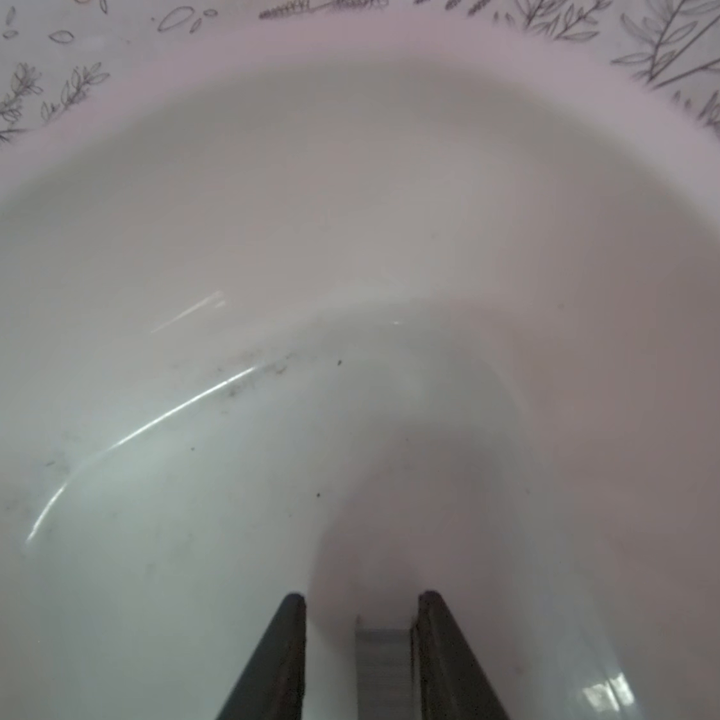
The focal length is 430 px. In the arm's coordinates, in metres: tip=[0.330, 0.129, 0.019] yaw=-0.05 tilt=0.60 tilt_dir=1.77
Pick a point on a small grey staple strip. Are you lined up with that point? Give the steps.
Small grey staple strip: pixel (383, 647)
Going straight down, the gripper lands at: (360, 608)
Gap right in the image ≈ 0.005 m
Gap up in the image ≈ -0.007 m
Image right, in the arm's axes = (cos(yaw), sin(yaw)) = (cos(-0.05), sin(-0.05)) = (0.999, -0.050)
Image up, in the arm's axes = (-sin(yaw), cos(yaw)) = (0.050, 0.999)
Move = gap right * image right + gap up * image up = 0.005 * (0.999, -0.050) + (-0.007) * (0.050, 0.999) = (0.005, -0.007) m
Goal = tip + move = (0.330, 0.129) + (0.005, -0.007) = (0.335, 0.122) m
Distance to move = sqrt(0.005^2 + (-0.007)^2) = 0.009 m
Lined up (within 0.02 m)? 0.009 < 0.02, so yes
